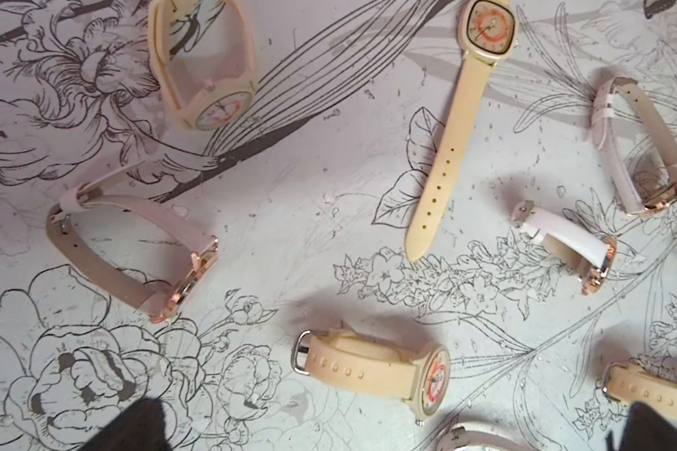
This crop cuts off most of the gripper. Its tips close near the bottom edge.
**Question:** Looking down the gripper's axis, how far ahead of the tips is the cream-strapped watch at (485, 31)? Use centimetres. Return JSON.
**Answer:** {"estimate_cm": 20.5}

